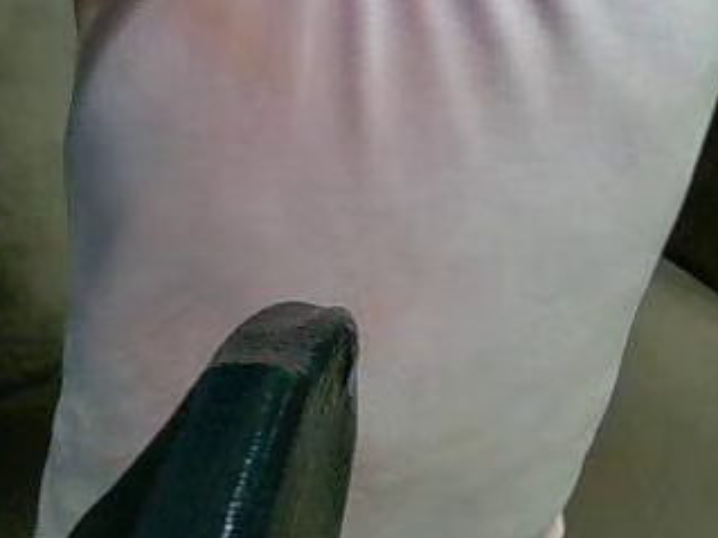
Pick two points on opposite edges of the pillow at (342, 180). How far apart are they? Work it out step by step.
Physical span ≈ 22.5 cm
Edge pixels: (66, 150), (673, 218)
Apparent span = √((673 - 66)² + (218 - 150)²) = 611 px
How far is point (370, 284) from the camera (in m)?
0.310
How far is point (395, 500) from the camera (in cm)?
37.1
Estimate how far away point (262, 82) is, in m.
0.273
